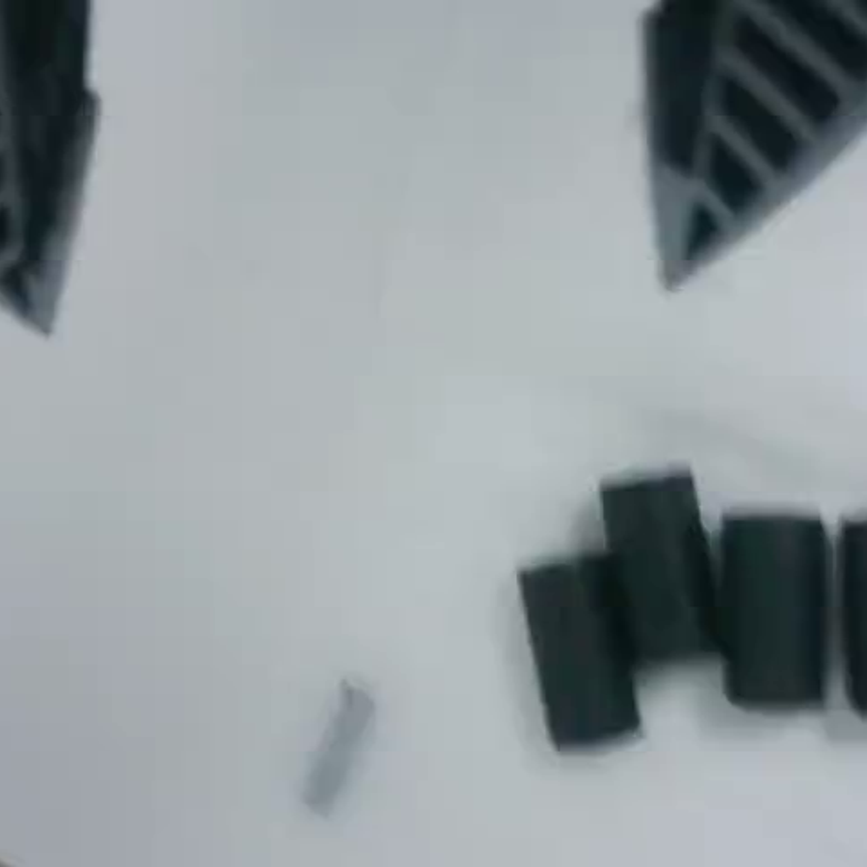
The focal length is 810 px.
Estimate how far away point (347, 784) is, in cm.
29.5
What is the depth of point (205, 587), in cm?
29.8
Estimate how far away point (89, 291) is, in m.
0.30
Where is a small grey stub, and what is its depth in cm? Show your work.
Location: (333, 745)
Edges: (313, 810), (363, 687)
Size in pixels = sqrt((363 - 313)**2 + (810 - 687)**2) = 133 px
True size ~ 4.6 cm
Depth = focal length * true size / size in pixels = 810 * 4.6 / 133 = 28.0 cm
